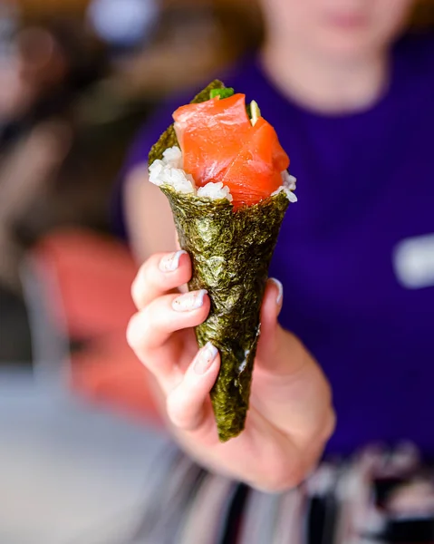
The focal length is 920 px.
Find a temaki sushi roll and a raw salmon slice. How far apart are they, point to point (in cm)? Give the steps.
Temaki sushi roll: at (226, 225), depth ≈ 38.5 cm
Raw salmon slice: at (230, 149), depth ≈ 38.5 cm
Gap in the image plane ≈ 3.2 cm
Depth gap = 38.5 - 38.5 = 0.0 cm
Straight-line distance = sqrt(gap in the image plane^2 + depth gap^2) = sqrt(3.2^2 + 0.0^2) = 3.2 cm
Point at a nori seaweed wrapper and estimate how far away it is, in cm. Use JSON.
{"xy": [228, 279], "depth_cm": 39.5}
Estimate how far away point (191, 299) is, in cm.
39.1
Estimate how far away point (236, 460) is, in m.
0.455
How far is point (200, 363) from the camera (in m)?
0.397
